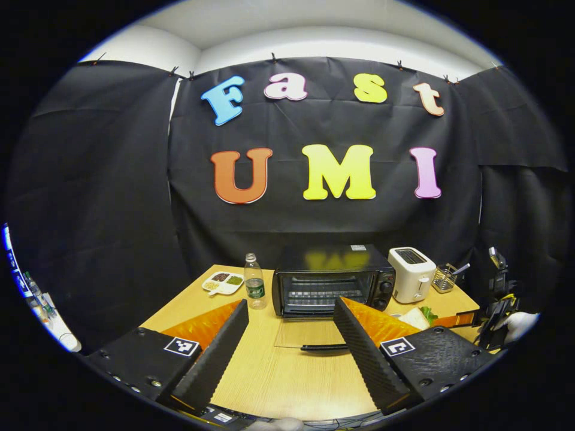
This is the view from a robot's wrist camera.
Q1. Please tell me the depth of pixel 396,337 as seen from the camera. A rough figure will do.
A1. 7 cm

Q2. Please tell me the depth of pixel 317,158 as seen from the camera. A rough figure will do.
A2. 80 cm

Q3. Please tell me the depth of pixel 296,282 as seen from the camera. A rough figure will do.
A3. 61 cm

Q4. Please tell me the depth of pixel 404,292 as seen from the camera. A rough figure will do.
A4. 46 cm

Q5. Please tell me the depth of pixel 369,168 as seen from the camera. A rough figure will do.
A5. 79 cm

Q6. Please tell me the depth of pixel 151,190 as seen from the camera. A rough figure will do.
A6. 71 cm

